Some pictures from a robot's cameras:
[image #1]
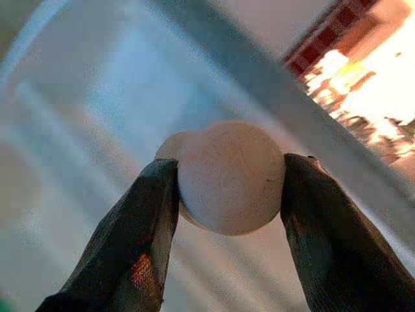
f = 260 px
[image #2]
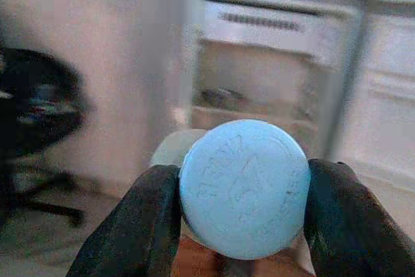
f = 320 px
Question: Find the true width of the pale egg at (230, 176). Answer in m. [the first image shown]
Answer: ~0.04m

